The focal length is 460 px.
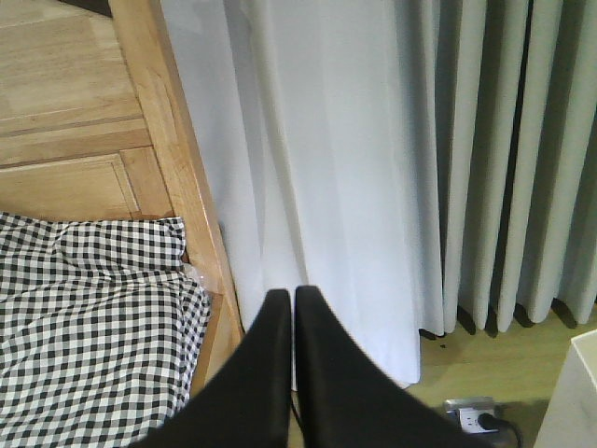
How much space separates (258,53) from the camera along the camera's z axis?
83.0cm

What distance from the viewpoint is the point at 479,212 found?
112.7 centimetres

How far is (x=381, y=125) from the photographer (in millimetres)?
894

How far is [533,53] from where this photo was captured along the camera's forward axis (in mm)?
905

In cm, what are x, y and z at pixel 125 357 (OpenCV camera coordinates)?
(-24.0, 22.5, 68.5)

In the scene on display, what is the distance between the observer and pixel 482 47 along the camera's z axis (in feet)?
3.139

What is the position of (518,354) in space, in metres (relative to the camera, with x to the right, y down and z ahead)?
(0.604, 0.396, 1.231)

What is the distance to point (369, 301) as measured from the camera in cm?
104.0

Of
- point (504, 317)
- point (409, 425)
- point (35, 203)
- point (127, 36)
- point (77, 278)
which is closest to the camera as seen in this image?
point (409, 425)

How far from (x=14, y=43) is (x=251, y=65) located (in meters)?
0.393

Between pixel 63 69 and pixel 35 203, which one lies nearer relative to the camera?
pixel 63 69

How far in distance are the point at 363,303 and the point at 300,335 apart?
982 millimetres

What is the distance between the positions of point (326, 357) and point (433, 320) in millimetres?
1267

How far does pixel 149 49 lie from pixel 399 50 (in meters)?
0.453

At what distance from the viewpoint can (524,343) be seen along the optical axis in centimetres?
125.8

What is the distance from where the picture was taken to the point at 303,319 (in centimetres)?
9.8

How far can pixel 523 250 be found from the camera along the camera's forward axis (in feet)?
3.956

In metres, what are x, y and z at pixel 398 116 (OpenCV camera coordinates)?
(0.210, -0.168, 0.887)

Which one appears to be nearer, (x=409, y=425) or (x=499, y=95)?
(x=409, y=425)

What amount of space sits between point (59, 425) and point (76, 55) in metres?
0.552

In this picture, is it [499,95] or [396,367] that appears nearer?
[499,95]

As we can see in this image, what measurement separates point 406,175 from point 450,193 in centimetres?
17.9

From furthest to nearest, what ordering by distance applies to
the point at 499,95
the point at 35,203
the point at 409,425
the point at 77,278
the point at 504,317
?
the point at 504,317 > the point at 499,95 > the point at 35,203 > the point at 77,278 > the point at 409,425
